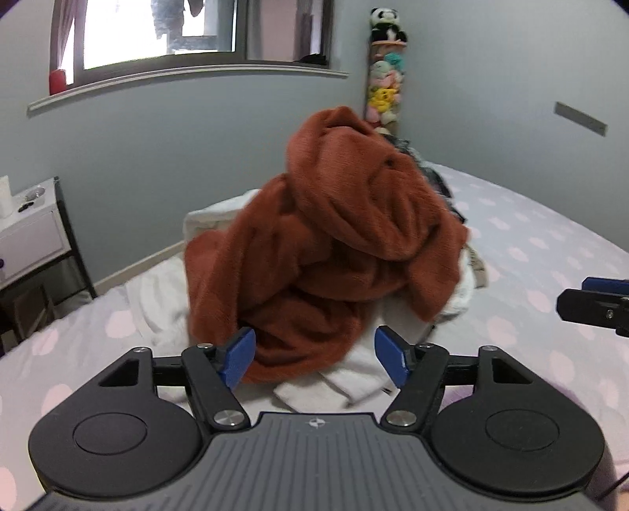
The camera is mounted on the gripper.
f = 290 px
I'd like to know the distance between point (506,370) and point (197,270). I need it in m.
0.320 m.

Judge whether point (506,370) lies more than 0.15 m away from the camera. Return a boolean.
False

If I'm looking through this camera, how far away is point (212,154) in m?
1.164 m.

